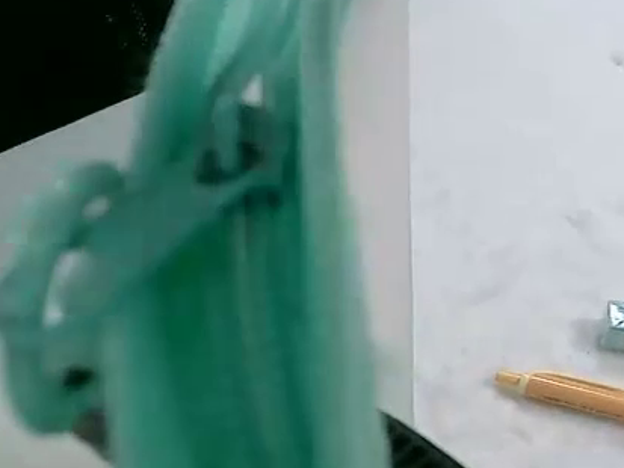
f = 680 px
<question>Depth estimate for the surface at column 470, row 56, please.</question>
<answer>roughly 44.9 centimetres</answer>
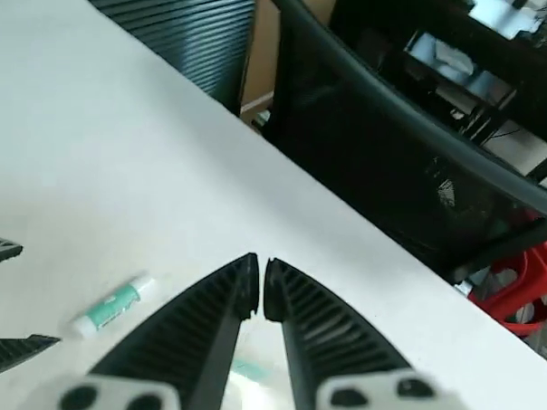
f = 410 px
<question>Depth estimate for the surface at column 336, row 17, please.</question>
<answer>roughly 136.5 centimetres</answer>
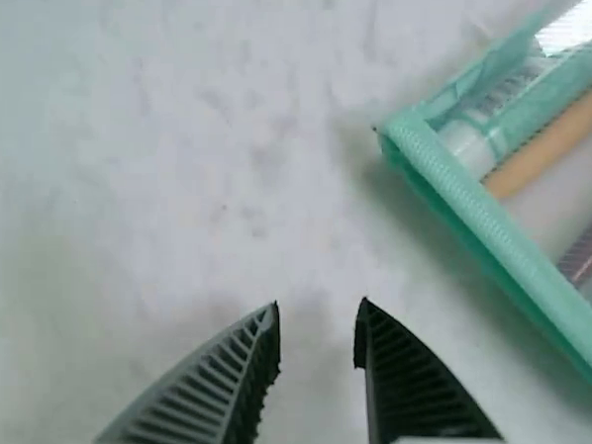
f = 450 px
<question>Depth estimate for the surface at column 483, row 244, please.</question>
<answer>roughly 16.1 centimetres</answer>
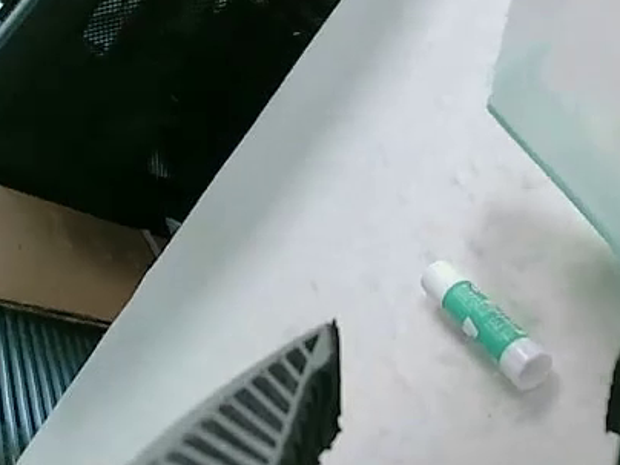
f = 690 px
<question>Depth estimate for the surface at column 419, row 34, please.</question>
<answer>roughly 49.1 centimetres</answer>
